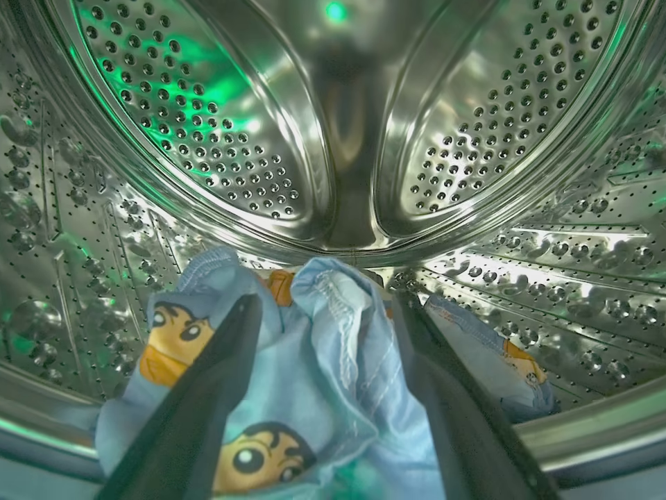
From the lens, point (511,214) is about 35 centimetres away.
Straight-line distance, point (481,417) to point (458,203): 34 centimetres.
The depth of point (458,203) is 38 centimetres.
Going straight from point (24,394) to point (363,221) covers 31 centimetres.
